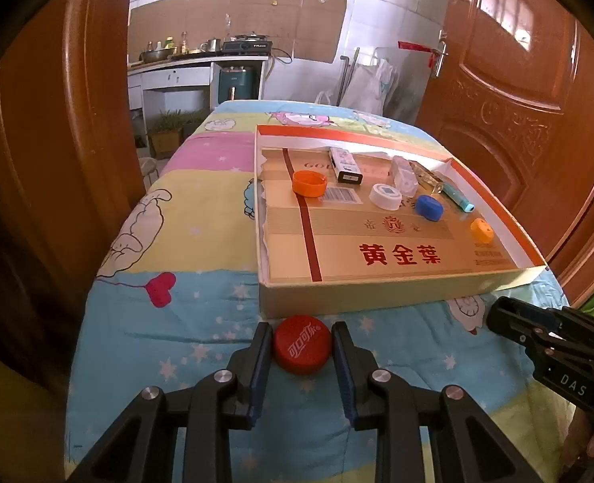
Operator: What's the range from the camera to the spot at pixel [310, 64]? Round it.
Robot: Roughly 1.59 metres.
Operator: Relative to the spot at pixel [431, 255], how far back does the spot at pixel [237, 116] sit? Round it.
Robot: Roughly 0.21 metres.
Operator: how far away is the spot at pixel [349, 362] from the camera in this shot
Round it.
Robot: Roughly 0.08 metres.
Operator: What's the distance to the spot at pixel [203, 208] from the camera position? Round it.
Robot: Roughly 0.19 metres.
Operator: 0.3 metres: is the spot at pixel [242, 265] farther than that from the camera? True or false?
Robot: False.
Operator: Give an estimate of the distance between the spot at pixel [237, 116] and the spot at pixel [431, 255]. Round it.
Robot: Roughly 0.39 metres.
Operator: What's the distance to the spot at pixel [488, 313] from the camera position? Round it.
Robot: Roughly 0.14 metres.
